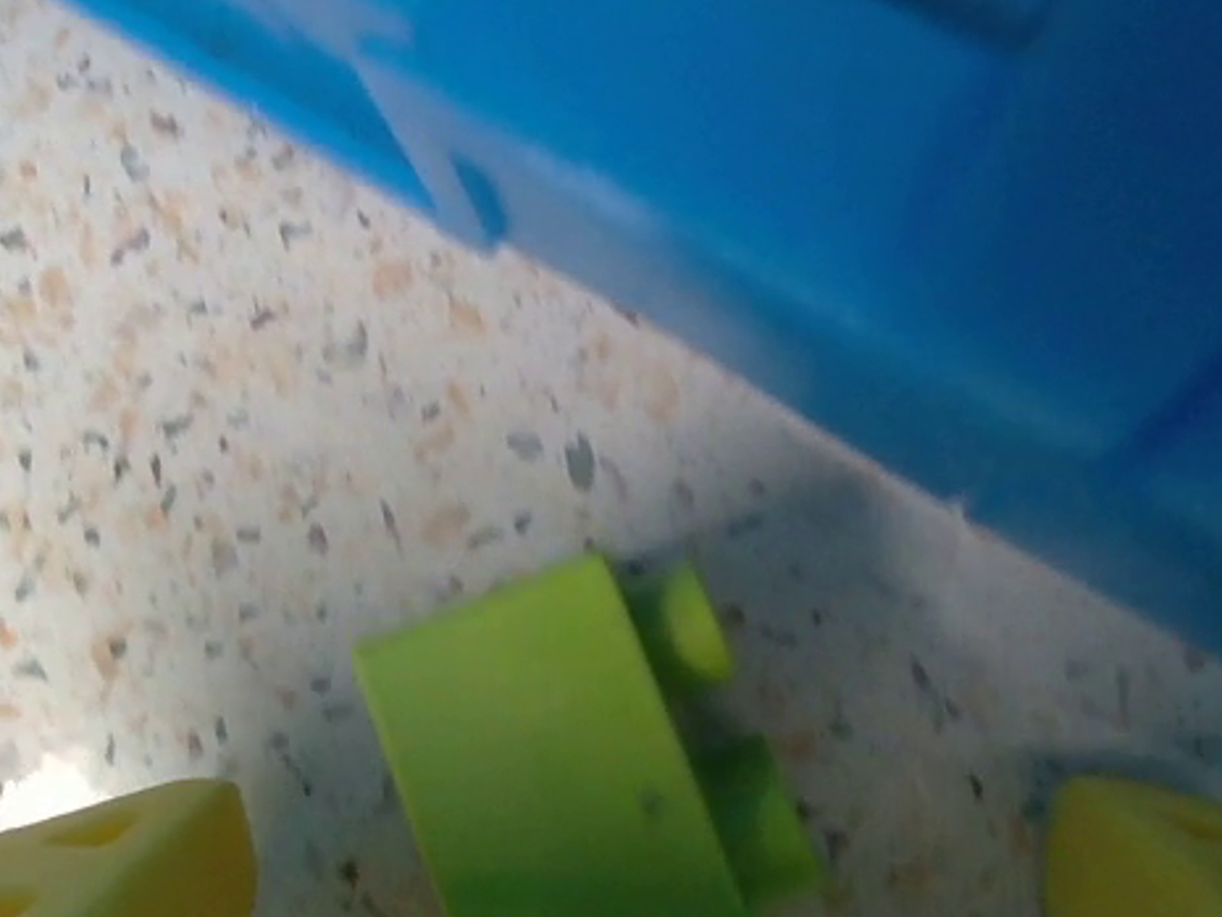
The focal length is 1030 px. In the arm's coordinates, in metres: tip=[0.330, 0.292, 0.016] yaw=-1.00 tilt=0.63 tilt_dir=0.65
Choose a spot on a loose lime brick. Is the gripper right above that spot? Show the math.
Loose lime brick: at (561, 834)
Spot straight below the gripper: (644, 831)
Offset right in the picture ≈ -0.005 m
Offset up in the picture ≈ 0.004 m
Picture right, in the arm's axes = (cos(yaw), sin(yaw)) = (cos(-1.00), sin(-1.00)) = (0.540, -0.841)
Picture up, in the arm's axes = (-sin(yaw), cos(yaw)) = (0.841, 0.540)
Move = offset right * picture right + offset up * picture up = -0.005 * (0.540, -0.841) + 0.004 * (0.841, 0.540) = (0.001, 0.006) m
Goal = tip + move = (0.330, 0.292) + (0.001, 0.006) = (0.331, 0.298) m
Distance to move = sqrt(0.001^2 + 0.006^2) = 0.006 m
Lined up (within 0.02 m)? 0.006 < 0.02, so yes
